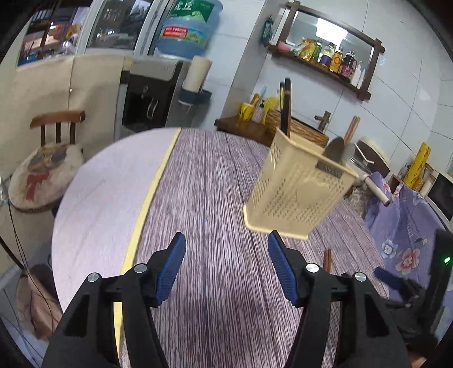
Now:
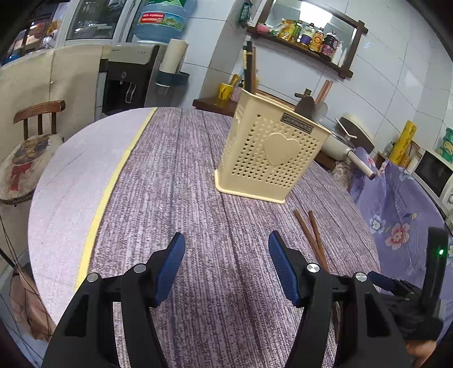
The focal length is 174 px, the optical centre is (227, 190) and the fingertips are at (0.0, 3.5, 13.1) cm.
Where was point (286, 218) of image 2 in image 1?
[308, 254]
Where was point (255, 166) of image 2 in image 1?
[285, 207]
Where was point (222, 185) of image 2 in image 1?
[252, 223]
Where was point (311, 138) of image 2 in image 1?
[340, 182]
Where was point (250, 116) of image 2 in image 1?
[287, 162]
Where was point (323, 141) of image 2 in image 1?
[350, 185]
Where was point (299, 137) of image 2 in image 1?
[329, 182]
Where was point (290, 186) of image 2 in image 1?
[315, 224]
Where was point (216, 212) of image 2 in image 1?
[246, 252]
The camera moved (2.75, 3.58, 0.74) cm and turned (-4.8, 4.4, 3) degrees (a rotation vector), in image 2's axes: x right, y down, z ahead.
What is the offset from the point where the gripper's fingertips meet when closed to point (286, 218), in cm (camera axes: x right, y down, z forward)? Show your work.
In image 1: (308, 254)
Lens distortion: too large to triangulate
Depth by eye: about 27.1 cm
Right of the camera: about 9.8 cm
Down from the camera: about 4.7 cm
Offset = (right, down, depth) - fingertips = (9.8, 4.7, 27.1) - (0.0, 3.5, 13.1) = (9.8, 1.2, 14.0) cm
Is that point where the fingertips would close? no
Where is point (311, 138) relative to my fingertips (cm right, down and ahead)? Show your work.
In image 1: (340, 182)
Lens distortion: too large to triangulate
Depth by eye: about 21.7 cm
Right of the camera: about 12.0 cm
Down from the camera: about -7.3 cm
Offset = (right, down, depth) - fingertips = (12.0, -7.3, 21.7) - (0.0, 3.5, 13.1) = (12.0, -10.8, 8.6) cm
Is that point where the fingertips would close? no
